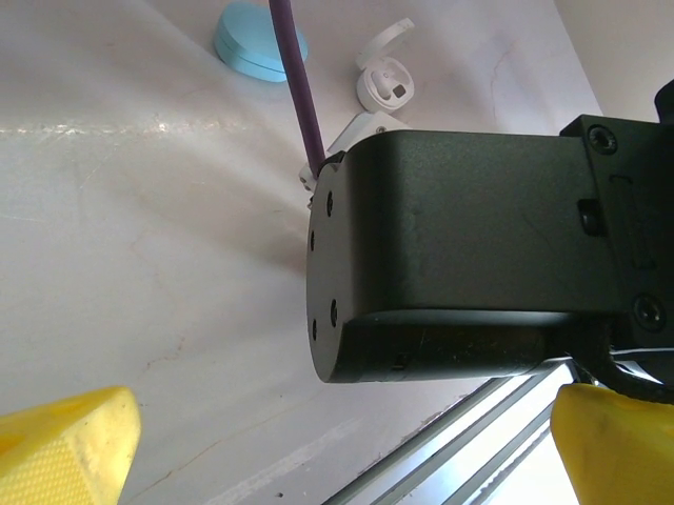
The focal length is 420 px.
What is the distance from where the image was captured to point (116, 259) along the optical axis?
202 millimetres

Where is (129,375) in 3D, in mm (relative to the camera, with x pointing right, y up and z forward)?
(-97, -58, 192)

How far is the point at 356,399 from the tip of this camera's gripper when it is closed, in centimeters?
17.3

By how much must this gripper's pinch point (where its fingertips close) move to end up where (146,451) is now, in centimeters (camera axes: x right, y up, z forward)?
(-8.9, -5.7, 9.4)

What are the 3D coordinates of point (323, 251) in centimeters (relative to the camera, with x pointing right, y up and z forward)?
(-0.4, 0.0, 10.8)

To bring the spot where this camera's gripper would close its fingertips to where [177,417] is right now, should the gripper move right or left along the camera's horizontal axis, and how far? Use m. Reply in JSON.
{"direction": "left", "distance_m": 0.079}

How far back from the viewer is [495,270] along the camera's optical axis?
75 mm

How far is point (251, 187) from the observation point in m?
0.255

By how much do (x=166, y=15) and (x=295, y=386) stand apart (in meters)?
0.239

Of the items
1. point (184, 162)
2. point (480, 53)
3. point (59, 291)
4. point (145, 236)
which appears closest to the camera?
point (59, 291)

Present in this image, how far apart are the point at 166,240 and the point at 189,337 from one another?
0.171 ft

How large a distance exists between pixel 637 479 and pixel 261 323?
191mm

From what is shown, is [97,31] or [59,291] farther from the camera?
[97,31]

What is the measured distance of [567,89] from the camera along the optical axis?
579 mm

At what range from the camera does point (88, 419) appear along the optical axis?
7.8 cm

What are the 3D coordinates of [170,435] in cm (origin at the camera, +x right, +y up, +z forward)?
(-7.9, -8.7, 19.5)

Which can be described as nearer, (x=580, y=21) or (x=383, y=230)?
(x=383, y=230)

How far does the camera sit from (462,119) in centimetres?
40.9

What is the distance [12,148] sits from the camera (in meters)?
0.190

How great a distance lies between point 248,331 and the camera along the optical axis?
230mm

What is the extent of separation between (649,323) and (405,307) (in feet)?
0.158

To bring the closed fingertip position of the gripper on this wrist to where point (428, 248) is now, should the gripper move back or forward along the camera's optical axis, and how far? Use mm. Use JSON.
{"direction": "back", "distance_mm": 20}

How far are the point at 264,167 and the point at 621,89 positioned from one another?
0.684 metres

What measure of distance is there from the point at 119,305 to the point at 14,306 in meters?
0.040

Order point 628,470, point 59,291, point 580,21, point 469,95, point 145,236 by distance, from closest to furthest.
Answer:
point 628,470 → point 59,291 → point 145,236 → point 469,95 → point 580,21

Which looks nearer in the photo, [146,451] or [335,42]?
[146,451]

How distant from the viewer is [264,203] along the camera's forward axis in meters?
0.257
